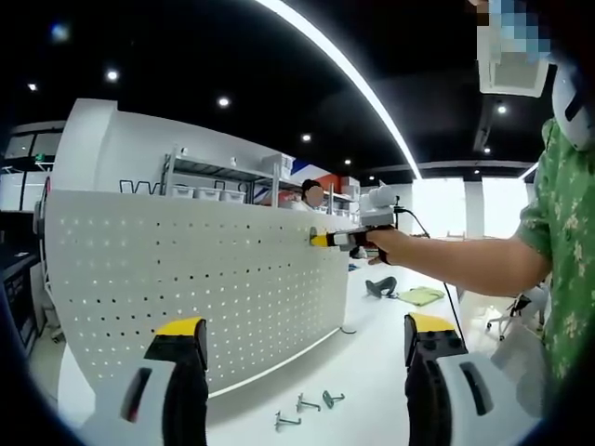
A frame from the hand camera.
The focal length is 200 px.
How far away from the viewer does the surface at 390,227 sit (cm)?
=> 35.1
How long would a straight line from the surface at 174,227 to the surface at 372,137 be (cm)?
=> 415.0
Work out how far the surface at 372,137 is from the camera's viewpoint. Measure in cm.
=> 356.7
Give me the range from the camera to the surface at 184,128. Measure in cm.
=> 219.3
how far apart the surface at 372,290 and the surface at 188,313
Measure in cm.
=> 83.4
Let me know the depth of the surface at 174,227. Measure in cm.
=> 23.1
